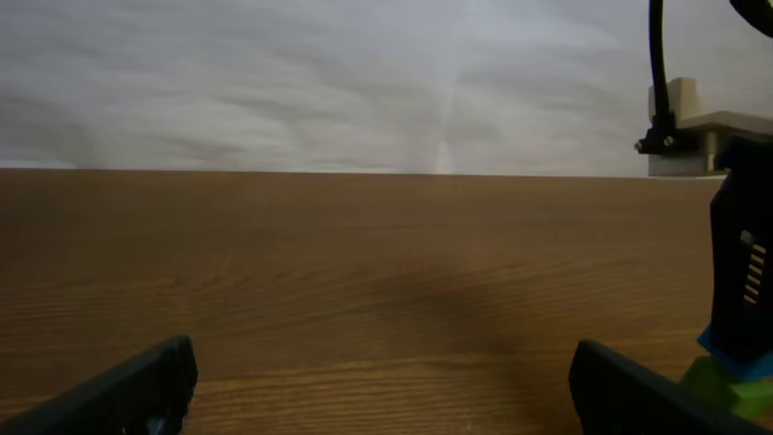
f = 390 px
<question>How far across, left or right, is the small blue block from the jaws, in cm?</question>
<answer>It's 18.8 cm to the right.</answer>
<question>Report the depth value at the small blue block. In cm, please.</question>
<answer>Depth: 20.6 cm.</answer>
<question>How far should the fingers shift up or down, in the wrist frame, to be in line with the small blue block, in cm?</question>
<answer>You need 8.8 cm down.</answer>
